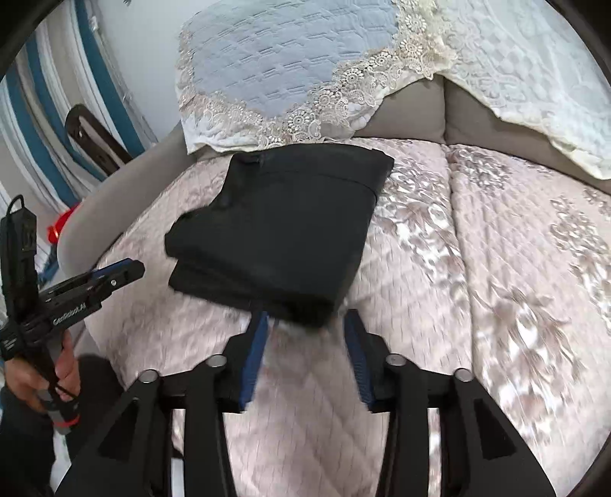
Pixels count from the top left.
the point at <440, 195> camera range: 29.8 cm.
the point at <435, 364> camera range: 15.9 cm.
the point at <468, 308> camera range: 18.2 cm.
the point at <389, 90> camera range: 33.8 cm.
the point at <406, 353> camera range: 17.1 cm.
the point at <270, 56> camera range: 37.8 cm.
